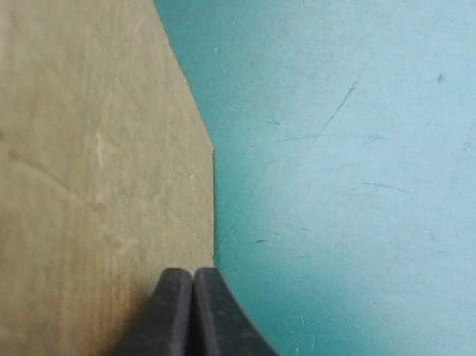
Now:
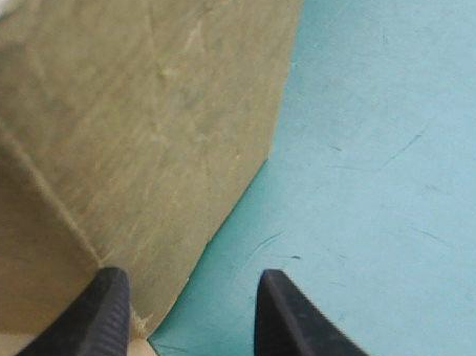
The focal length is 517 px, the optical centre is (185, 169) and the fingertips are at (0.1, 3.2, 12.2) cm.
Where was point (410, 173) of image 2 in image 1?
[351, 128]
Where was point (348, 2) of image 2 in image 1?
out of view
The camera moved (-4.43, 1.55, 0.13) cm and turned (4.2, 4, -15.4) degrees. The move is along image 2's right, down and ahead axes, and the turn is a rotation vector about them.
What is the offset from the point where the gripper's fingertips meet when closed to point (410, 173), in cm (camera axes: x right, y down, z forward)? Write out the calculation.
In image 1: (351, 128)
Lens distortion: small
Without the rotation = (351, 128) rotated by (-4.2, -4, 15.4) degrees = (312, 206)
Shift in x = 312 - 410 = -98 px
Pixels from centre = 312 - 185 = 127 px
Depth = (focal length * move right - pixels from centre * move ahead) / shift = (517 * (-4.43) - 127 * 0.13) / (-98) = (-2290.31 - 16.51) / (-98) = -2306.82 / (-98) = 23.5 cm
Right of the camera = (x - centre x) * depth / focal length = (410 - 185) * 23.5 / 517 = 10.2 cm
Down from the camera = (y - centre y) * depth / focal length = (173 - 169) * 23.5 / 517 = 0.2 cm
From the fingertips = (right, down, depth) - fingertips = (10.2, 0.2, 23.5) - (0.1, 3.2, 12.2) = (10.1, -3.0, 11.3) cm
Between the fingers? no
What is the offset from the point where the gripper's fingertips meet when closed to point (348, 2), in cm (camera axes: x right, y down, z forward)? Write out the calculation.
In image 1: out of view, so can't triangulate
Depth: about 27.0 cm
Right of the camera = (x - centre x) * depth / focal length = (348 - 185) * 27.0 / 517 = 8.5 cm
Down from the camera = (y - centre y) * depth / focal length = (2 - 169) * 27.0 / 517 = -8.7 cm
From the fingertips = (right, down, depth) - fingertips = (8.5, -8.7, 27.0) - (0.1, 3.2, 12.2) = (8.4, -11.9, 14.8) cm
Between the fingers? no
